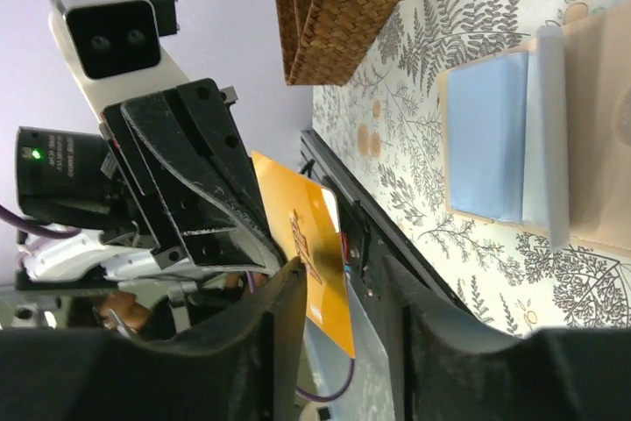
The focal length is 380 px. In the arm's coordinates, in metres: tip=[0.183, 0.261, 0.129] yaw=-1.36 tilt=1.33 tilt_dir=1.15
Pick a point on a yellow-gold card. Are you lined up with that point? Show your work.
Yellow-gold card: at (301, 210)
Where the gripper would land if lowered straight down: (555, 235)
Gap right in the picture ≈ 0.000 m
Gap up in the picture ≈ 0.022 m
Picture right, in the arm's axes = (cos(yaw), sin(yaw)) = (cos(-1.36), sin(-1.36)) = (0.209, -0.978)
Picture up, in the arm's axes = (-sin(yaw), cos(yaw)) = (0.978, 0.209)
Move = gap right × picture right + gap up × picture up = 0.000 × (0.209, -0.978) + 0.022 × (0.978, 0.209) = (0.022, 0.005) m
Goal = tip + move = (0.183, 0.261) + (0.022, 0.005) = (0.205, 0.266) m
Length of the move = √(0.022² + 0.005²) = 0.023 m
Lined up (within 0.02 m)? 0.023 ≥ 0.02, so no
